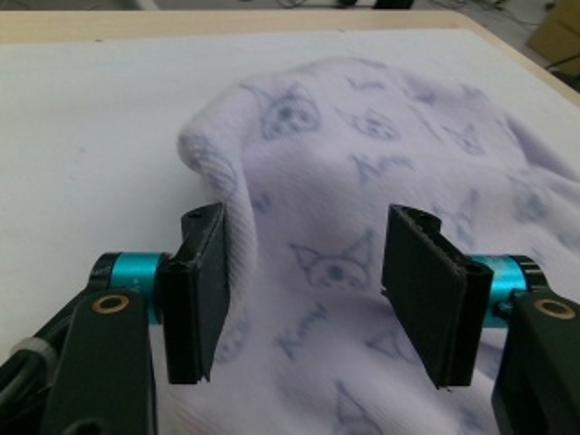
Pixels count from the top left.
Less than 40 centimeters from the camera: is that where point (x=29, y=140) is? Yes.
Point (x=111, y=202) is how far from the camera? Judging by eye, point (x=111, y=202) is 16.3 centimeters from the camera.
Which of point (x=251, y=49) and point (x=191, y=285) is at the front, depth-wise? Measured from the camera, the closer of point (x=251, y=49) and point (x=191, y=285) is point (x=191, y=285).
Please tell me the depth of point (x=154, y=24) as seen from the camera. The distance between the lens and point (x=154, y=24) is 26.8 centimeters.
What distance separates point (x=548, y=37) from the camera? Point (x=548, y=37) lies at roughly 244.2 centimeters from the camera.
